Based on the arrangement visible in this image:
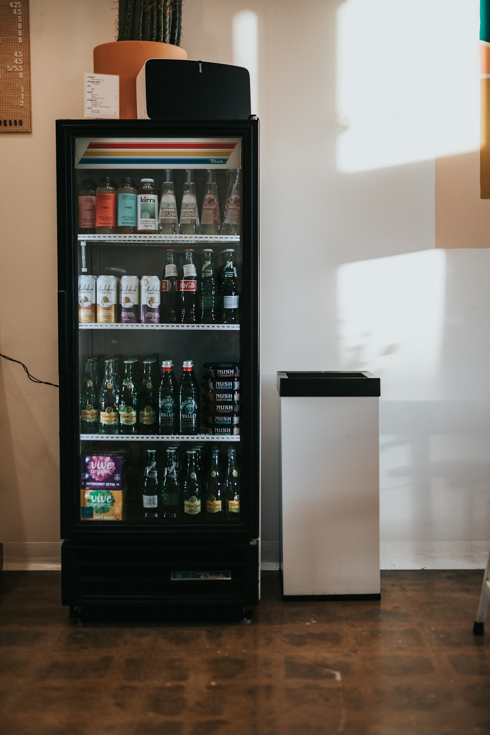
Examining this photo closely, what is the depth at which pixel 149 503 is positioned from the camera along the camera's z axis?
2.85 metres

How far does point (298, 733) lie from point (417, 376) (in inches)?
74.1

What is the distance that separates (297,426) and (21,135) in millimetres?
2021

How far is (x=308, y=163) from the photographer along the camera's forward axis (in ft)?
10.6

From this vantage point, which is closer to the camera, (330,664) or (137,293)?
(330,664)

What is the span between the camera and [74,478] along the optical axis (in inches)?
107

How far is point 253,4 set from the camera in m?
3.16

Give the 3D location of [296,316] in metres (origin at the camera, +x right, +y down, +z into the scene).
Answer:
(0.27, -0.26, 3.28)

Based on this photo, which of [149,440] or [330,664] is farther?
[149,440]

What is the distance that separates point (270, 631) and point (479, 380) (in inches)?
65.7

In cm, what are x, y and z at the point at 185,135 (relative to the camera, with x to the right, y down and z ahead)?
(-25, -97, 264)

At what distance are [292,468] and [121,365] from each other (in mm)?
933

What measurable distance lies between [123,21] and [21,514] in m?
2.48

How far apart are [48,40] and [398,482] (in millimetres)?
2883

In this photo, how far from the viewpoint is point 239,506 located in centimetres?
274

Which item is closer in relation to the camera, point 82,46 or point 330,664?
point 330,664

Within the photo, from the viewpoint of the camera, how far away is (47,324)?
130 inches

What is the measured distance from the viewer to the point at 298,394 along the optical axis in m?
2.86

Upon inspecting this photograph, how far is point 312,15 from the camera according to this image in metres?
3.16

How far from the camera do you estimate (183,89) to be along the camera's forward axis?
106 inches

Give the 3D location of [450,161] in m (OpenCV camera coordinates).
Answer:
(1.05, -1.05, 3.23)
